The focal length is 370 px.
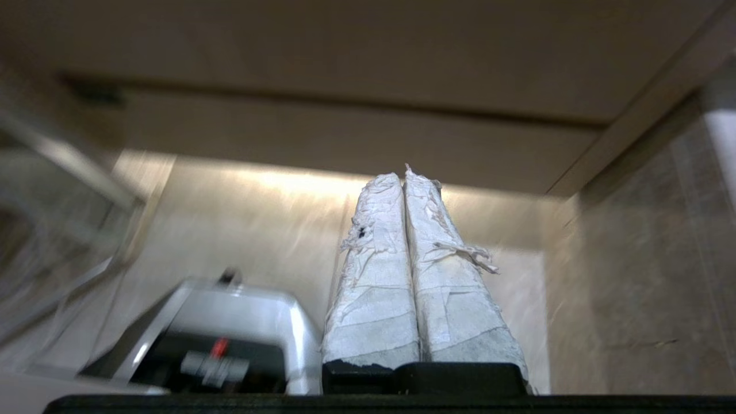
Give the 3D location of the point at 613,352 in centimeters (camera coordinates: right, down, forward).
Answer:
(46.2, 27.6, 69.2)

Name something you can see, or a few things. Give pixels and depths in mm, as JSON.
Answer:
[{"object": "lit floor", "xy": [259, 230], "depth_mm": 1116}]

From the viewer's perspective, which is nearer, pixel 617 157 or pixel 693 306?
pixel 693 306

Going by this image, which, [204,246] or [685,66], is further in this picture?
[204,246]

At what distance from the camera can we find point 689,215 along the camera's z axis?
542 mm

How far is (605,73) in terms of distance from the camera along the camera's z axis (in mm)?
517

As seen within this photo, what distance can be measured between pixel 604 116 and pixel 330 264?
75.4 cm

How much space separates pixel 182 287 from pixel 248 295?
149mm

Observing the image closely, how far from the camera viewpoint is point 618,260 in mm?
705

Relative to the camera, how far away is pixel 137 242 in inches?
43.25

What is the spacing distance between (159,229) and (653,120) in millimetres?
1251

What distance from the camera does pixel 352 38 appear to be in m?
0.512

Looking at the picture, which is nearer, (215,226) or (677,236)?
(677,236)

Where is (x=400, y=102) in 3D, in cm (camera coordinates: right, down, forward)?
(5.2, -18.3, 63.5)

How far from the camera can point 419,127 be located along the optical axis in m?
0.696

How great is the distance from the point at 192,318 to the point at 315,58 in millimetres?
586

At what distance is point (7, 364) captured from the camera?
937mm

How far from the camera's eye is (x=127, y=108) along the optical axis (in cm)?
74.3
